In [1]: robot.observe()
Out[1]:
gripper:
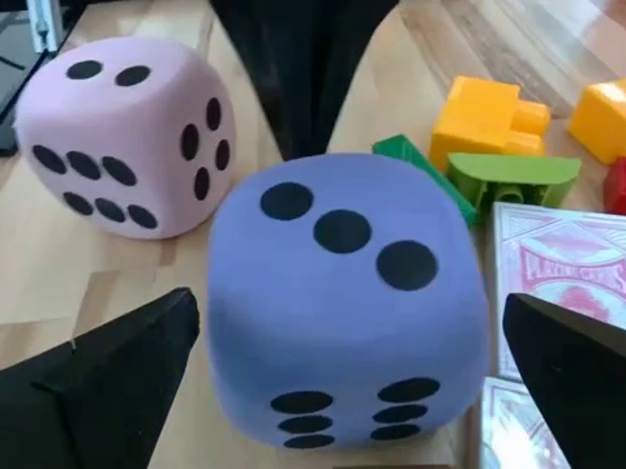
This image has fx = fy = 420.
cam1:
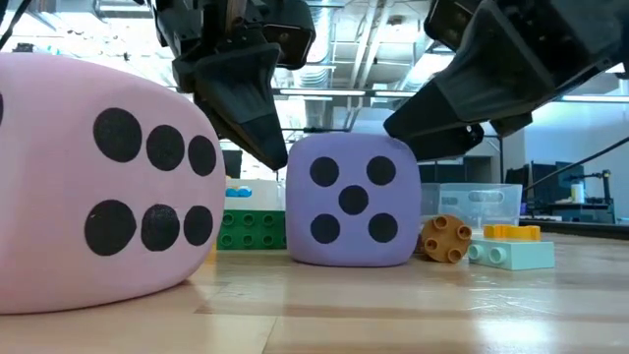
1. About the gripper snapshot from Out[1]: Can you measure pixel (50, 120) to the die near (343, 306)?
0.157 m
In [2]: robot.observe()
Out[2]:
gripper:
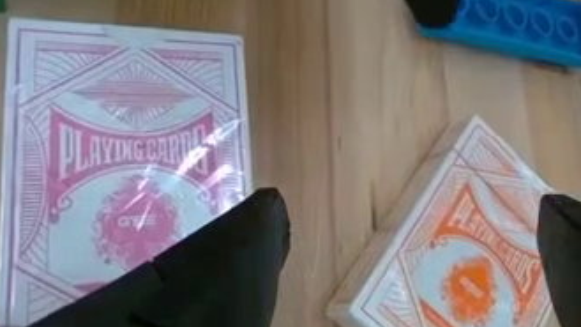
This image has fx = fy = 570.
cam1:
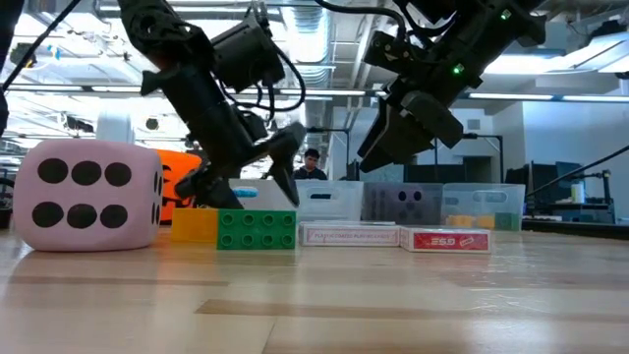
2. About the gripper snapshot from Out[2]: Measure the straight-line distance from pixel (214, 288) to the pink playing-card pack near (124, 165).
0.099 m
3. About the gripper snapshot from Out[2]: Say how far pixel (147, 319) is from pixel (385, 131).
0.165 m
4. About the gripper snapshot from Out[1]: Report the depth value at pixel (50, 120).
0.182 m
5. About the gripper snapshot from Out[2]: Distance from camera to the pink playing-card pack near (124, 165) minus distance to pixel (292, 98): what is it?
-0.044 m
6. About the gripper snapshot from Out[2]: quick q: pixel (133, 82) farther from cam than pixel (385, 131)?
no
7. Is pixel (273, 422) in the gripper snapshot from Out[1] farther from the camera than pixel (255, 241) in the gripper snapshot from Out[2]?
yes
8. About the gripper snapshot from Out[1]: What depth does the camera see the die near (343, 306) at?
0.109 m
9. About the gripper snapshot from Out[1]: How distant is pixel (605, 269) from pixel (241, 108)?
0.245 m
